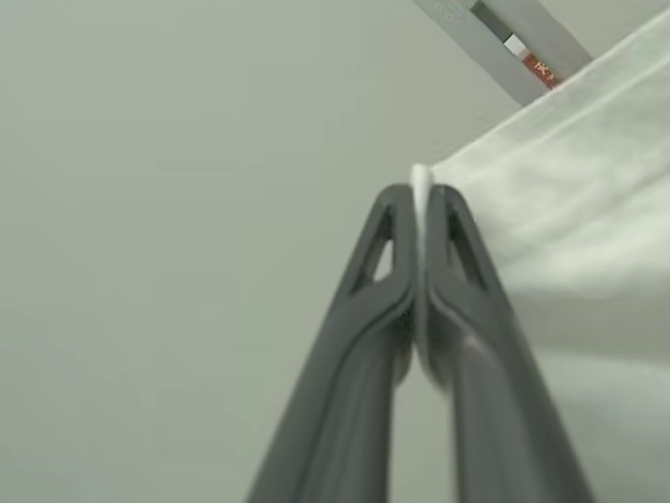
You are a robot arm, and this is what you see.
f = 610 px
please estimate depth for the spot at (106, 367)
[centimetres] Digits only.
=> 63.6
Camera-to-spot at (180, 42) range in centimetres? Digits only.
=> 57.5
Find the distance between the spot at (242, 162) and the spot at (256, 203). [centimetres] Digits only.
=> 4.2
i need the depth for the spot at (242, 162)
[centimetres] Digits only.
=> 59.3
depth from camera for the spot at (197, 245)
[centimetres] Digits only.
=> 61.0
